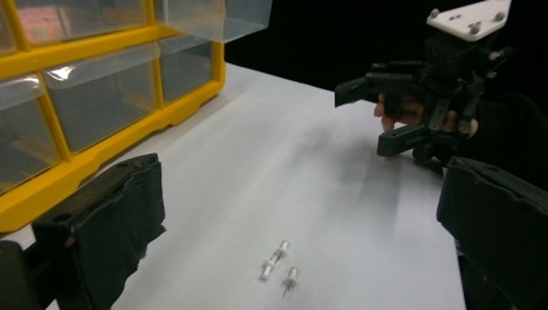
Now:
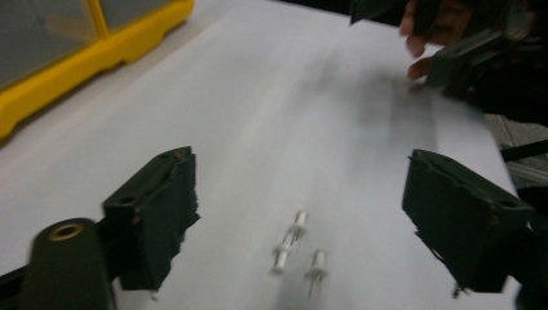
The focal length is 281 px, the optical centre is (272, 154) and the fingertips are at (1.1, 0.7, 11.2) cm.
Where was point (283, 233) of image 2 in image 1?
[270, 255]
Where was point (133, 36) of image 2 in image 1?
[180, 107]
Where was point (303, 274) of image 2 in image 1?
[280, 282]
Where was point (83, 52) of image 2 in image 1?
[145, 118]
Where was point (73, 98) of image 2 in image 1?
[133, 150]
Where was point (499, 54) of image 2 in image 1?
[425, 138]
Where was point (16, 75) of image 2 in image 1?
[103, 133]
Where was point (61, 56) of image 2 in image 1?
[131, 120]
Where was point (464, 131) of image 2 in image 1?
[424, 193]
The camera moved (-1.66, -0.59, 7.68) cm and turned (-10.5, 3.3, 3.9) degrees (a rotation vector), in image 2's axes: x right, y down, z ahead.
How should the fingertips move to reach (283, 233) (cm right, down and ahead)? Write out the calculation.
In image 1: (270, 255)
Lens distortion: small
Without the rotation = (270, 255) rotated by (10.5, -3.3, -3.9) degrees = (259, 200)
Parallax in y = 200 - 233 = -33 px
Pixels from centre = 200 - 154 = 46 px
Depth = (focal length · move down - pixels from centre · move ahead) / parallax = (281 · (-0.59) - 46 · 7.68) / (-33) = (-165.79 - 353.28) / (-33) = -519.07 / (-33) = 15.7 cm
Right of the camera = (x - centre x) · depth / focal length = (283 - 272) · 15.7 / 281 = 0.6 cm
Down from the camera = (y - centre y) · depth / focal length = (233 - 154) · 15.7 / 281 = 4.4 cm
Offset = (right, down, depth) - fingertips = (0.6, 4.4, 15.7) - (1.1, 0.7, 11.2) = (-0.5, 3.7, 4.5) cm
Between the fingers? no
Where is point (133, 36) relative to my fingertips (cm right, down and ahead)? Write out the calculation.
In image 1: (180, 107)
Lens distortion: small
Without the rotation = (180, 107) rotated by (10.5, -3.3, -3.9) degrees = (152, 58)
Parallax in y = 58 - 36 = 22 px
Pixels from centre = 58 - 154 = -96 px
Depth = (focal length · move down - pixels from centre · move ahead) / parallax = (281 · (-0.59) - (-96) · 7.68) / 22 = (-165.79 - (-737.28)) / 22 = 571.49 / 22 = 26.0 cm
Right of the camera ≈ -13.0 cm
Down from the camera ≈ -11.0 cm
Offset = (right, down, depth) - fingertips = (-13.0, -11.0, 26.0) - (1.1, 0.7, 11.2) = (-14.1, -11.7, 14.8) cm
Between the fingers? no
